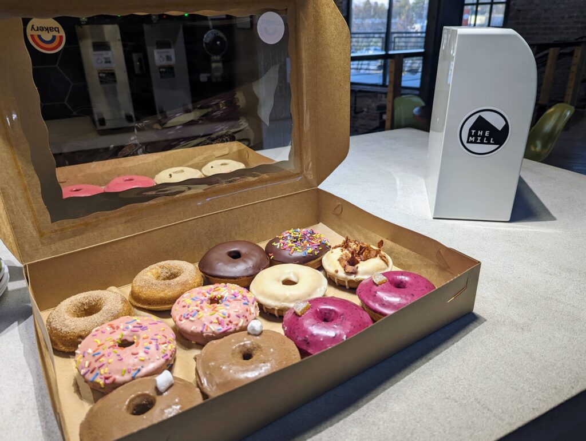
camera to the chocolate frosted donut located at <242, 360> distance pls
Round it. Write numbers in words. twenty inches
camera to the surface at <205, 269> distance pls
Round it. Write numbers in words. twenty-six inches
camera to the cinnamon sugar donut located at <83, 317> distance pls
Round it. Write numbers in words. twenty-three inches
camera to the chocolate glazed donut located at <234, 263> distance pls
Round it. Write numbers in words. twenty-six inches
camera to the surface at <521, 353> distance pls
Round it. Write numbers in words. twenty-one inches
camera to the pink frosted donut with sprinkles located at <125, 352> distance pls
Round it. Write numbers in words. twenty inches
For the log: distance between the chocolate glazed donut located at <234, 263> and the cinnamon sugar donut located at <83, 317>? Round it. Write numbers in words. seven inches
